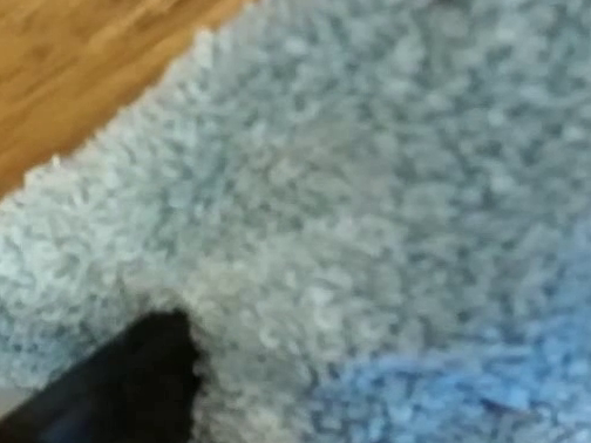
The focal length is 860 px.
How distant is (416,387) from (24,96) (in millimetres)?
74

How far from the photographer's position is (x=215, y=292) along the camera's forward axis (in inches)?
5.18

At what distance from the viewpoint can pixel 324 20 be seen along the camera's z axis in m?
0.12

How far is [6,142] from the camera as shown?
13.1cm

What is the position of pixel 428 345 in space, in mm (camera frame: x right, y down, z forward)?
(19, 18, 127)

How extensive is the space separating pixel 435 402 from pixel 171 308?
43mm

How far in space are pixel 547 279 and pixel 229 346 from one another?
1.88 inches

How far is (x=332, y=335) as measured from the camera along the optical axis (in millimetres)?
129

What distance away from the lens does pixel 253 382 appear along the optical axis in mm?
134

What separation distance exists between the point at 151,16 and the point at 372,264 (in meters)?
0.05

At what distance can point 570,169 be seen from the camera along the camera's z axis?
115mm

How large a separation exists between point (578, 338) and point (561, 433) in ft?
0.06

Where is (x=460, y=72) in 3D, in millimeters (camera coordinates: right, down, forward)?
(21, -19, 112)

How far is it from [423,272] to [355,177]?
17 millimetres

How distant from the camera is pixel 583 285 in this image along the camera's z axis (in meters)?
0.12

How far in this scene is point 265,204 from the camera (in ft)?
0.41

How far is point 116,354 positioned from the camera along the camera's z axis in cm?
12.4

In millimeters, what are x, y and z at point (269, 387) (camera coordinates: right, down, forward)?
(-4, 26, 134)
